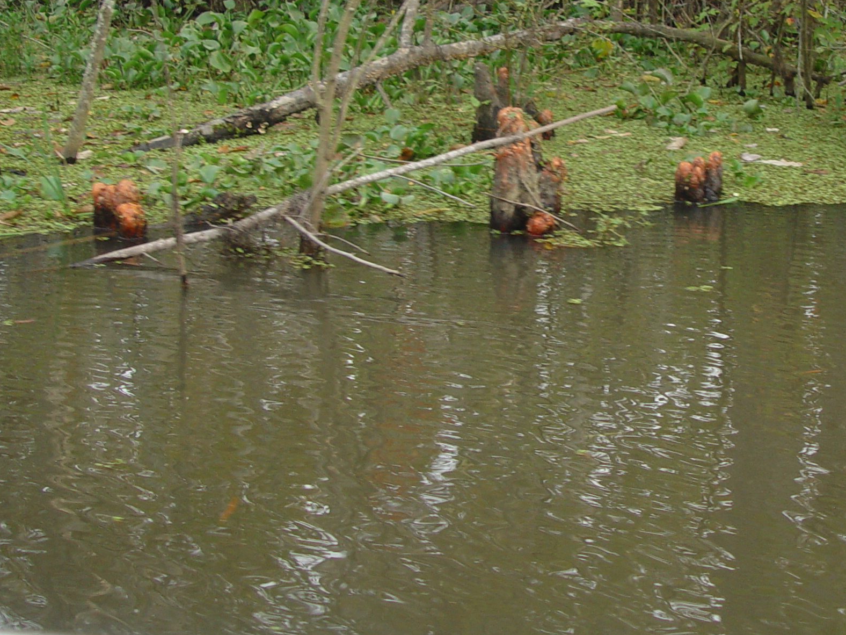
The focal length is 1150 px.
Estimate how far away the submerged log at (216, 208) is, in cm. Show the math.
Edges: (184, 220), (256, 197)
True size ≈ 31.8 cm
Size in the image = √((256 - 184)² + (220 - 197)²) = 76 px
Depth = focal length × true size / size in the image = 1150 × 31.8 / 76 = 481.2 cm
